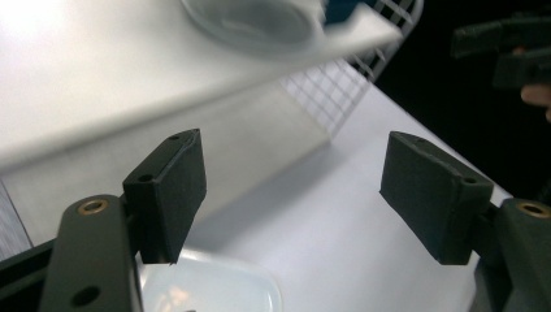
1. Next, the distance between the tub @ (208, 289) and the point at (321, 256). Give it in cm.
about 16.2 centimeters
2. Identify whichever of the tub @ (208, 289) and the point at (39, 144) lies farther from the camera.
the tub @ (208, 289)
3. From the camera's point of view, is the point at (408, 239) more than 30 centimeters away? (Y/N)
Y
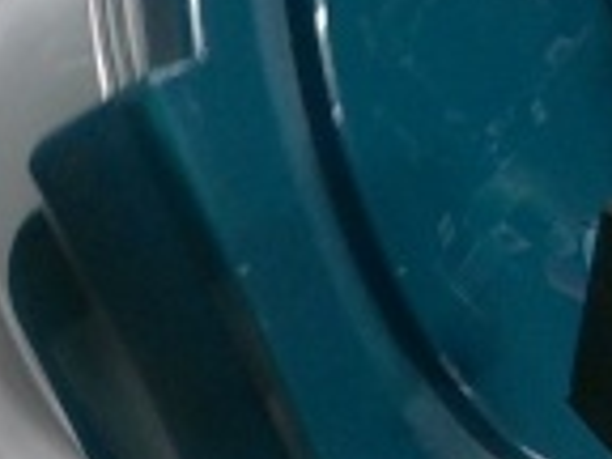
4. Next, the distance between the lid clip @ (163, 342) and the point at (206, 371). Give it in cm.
about 0.5 centimeters
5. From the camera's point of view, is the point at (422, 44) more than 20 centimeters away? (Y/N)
N
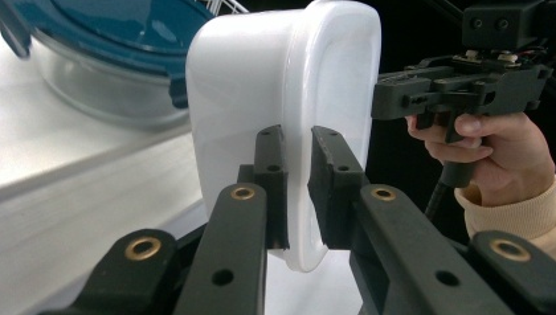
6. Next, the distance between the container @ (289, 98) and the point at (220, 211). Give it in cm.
about 6.2 centimeters
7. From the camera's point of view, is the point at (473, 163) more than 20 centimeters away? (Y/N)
Y
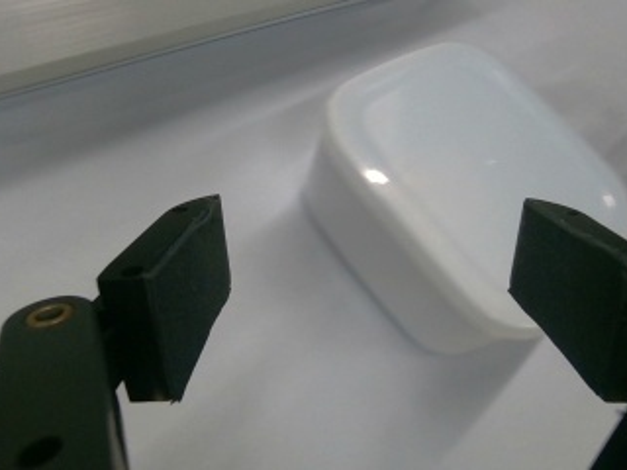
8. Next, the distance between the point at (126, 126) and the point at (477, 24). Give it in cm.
about 27.8 centimeters
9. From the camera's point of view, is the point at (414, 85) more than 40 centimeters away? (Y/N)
N
